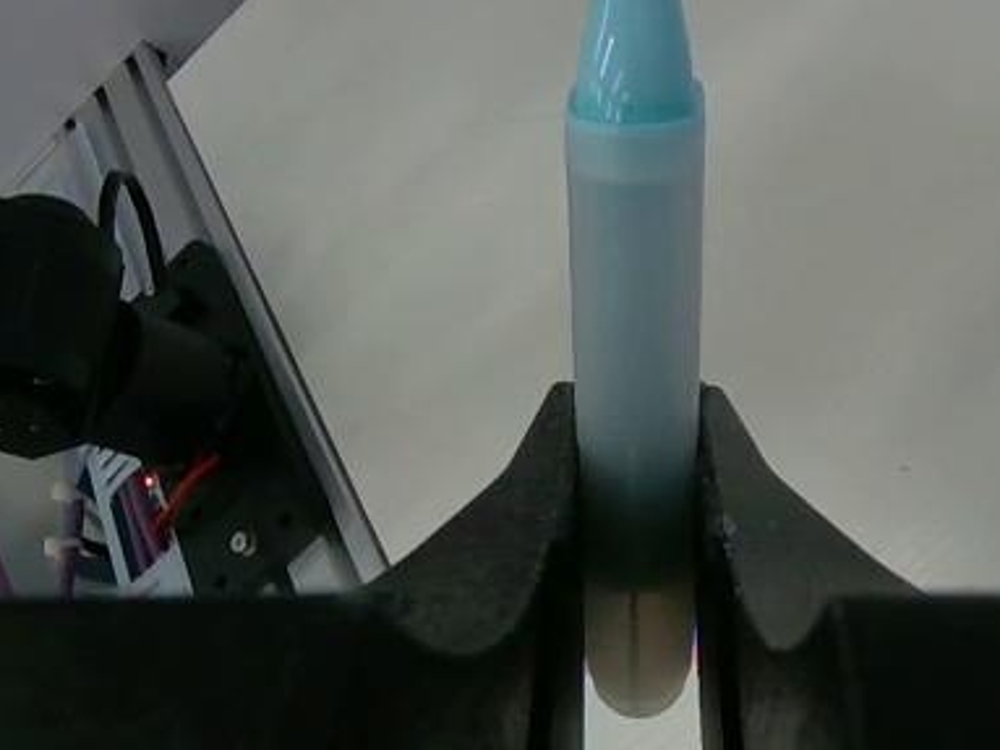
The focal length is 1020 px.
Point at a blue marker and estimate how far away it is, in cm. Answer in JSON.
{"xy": [635, 105], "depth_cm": 9.7}
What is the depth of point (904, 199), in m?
0.36
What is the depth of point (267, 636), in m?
0.03
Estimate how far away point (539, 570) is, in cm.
8.4
